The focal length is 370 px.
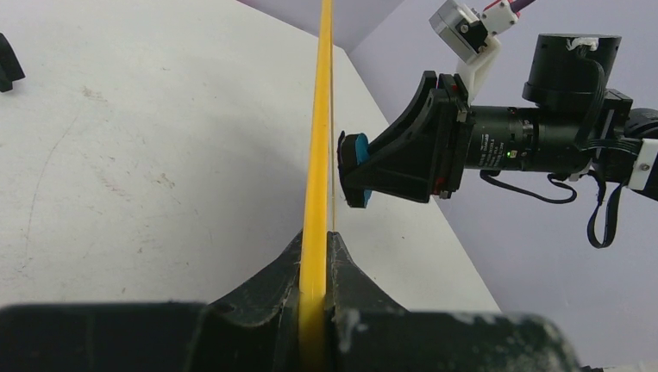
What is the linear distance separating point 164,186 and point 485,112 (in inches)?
11.17

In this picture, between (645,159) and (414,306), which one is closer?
(645,159)

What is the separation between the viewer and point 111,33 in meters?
0.387

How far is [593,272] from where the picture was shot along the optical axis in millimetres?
654

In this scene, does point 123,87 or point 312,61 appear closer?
point 123,87

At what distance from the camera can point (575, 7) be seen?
26.12 inches

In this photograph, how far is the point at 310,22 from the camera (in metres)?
0.790

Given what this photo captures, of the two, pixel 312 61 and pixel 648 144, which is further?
pixel 312 61

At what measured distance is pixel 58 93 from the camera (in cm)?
30.6

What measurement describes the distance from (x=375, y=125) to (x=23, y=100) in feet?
1.963

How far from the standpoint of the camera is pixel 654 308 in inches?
23.87

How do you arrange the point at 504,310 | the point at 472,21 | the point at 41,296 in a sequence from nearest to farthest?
1. the point at 41,296
2. the point at 472,21
3. the point at 504,310

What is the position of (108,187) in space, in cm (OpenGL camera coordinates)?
(-17.2, -0.1, -29.2)

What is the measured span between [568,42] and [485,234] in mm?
549

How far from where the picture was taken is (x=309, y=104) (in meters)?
0.615

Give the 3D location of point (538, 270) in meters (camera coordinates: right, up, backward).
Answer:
(0.406, -0.164, -0.708)

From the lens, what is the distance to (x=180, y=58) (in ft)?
1.457

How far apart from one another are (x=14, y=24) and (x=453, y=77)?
371 millimetres

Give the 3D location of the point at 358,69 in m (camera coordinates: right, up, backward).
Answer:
(0.073, 0.287, -0.925)

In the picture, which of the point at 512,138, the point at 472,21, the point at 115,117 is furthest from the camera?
the point at 115,117

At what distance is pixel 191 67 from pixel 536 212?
0.645 meters

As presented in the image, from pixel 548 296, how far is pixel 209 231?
0.664m

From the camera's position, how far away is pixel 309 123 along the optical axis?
1.905 feet
